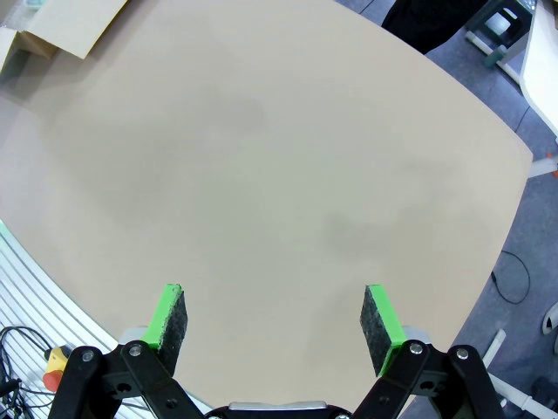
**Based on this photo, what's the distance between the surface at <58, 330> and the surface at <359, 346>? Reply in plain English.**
Best guess: 22.7 in.

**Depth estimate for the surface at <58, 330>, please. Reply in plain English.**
Looks like 19.9 in.

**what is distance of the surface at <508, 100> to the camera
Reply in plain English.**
Estimated at 50.4 in.

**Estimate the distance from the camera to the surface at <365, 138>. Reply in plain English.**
The camera is 15.8 in from the surface at <365, 138>.

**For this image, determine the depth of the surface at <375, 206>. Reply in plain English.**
Maybe 15.5 in.

